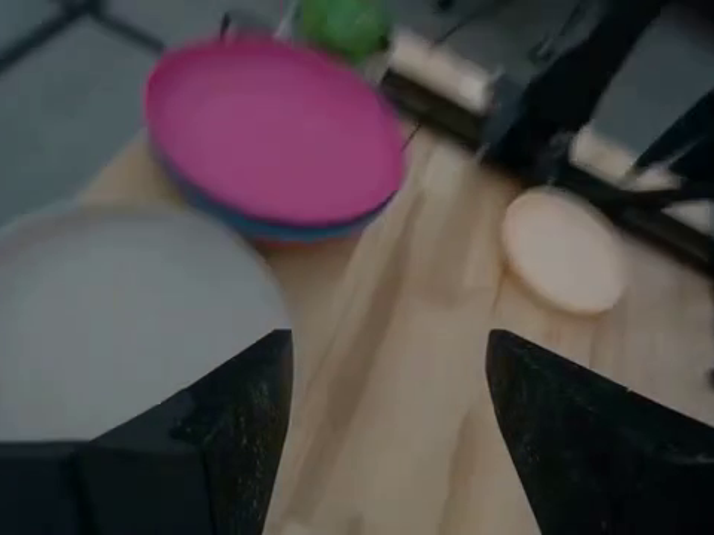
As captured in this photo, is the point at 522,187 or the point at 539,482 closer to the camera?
the point at 539,482

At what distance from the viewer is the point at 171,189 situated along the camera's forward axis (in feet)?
1.107

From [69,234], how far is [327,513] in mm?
306

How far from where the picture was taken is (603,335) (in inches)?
24.03

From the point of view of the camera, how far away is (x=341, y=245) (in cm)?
55.4

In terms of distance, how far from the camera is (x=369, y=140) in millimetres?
387

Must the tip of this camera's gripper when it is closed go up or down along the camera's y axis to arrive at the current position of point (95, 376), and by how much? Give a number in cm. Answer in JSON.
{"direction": "down", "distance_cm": 4.2}

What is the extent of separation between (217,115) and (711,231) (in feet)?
2.540

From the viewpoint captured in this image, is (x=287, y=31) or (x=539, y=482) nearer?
(x=539, y=482)

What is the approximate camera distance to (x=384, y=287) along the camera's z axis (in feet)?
1.787

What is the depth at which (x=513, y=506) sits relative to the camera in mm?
471

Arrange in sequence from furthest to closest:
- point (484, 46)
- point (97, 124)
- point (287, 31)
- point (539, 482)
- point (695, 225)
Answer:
point (484, 46) > point (97, 124) > point (695, 225) > point (287, 31) > point (539, 482)

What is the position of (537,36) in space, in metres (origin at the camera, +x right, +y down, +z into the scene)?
(0.949, -1.214, 2.525)

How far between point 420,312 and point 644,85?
2694 millimetres

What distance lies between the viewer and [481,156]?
0.701 metres

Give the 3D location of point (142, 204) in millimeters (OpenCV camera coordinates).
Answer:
(-137, -40, 305)

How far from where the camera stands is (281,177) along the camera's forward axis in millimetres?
339

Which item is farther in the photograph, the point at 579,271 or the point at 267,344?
the point at 579,271

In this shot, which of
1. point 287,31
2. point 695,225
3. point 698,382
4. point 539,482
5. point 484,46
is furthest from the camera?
point 484,46

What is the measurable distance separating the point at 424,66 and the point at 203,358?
0.617m

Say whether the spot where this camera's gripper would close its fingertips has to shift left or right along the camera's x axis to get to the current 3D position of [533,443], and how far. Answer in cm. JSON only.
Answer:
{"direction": "right", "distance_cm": 2.2}

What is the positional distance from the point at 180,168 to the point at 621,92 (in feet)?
8.958

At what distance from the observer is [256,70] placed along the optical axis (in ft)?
1.291

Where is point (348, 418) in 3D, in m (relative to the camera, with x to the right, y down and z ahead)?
(-0.008, 0.145, 0.461)

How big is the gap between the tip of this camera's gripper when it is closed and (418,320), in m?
0.434

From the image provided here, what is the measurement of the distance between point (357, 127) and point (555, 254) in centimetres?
38.4

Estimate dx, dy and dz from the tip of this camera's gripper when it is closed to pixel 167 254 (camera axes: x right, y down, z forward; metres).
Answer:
(-0.134, -0.028, 0.205)
